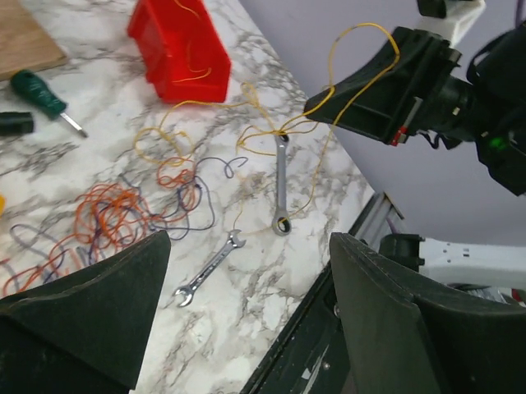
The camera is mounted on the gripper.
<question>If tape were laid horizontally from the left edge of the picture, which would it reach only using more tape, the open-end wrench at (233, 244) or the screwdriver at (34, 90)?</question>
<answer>the open-end wrench</answer>
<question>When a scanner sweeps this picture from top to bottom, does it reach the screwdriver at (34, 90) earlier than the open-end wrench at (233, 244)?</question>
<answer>yes</answer>
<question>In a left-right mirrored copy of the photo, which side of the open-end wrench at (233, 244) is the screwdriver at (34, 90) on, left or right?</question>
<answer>right</answer>
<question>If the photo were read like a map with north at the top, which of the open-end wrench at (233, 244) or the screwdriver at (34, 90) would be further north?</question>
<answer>the screwdriver</answer>
